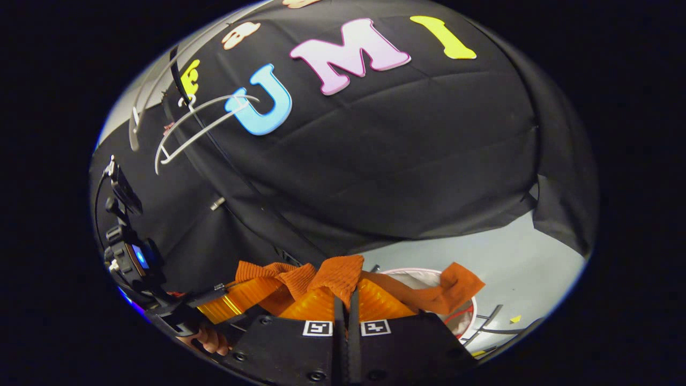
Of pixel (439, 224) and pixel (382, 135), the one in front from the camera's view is pixel (382, 135).
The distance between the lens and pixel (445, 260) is 84 centimetres.
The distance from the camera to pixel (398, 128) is 55 centimetres.
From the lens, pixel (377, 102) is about 49 centimetres away.
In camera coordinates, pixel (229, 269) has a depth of 86 centimetres.
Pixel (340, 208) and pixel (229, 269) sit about 88 centimetres from each other.
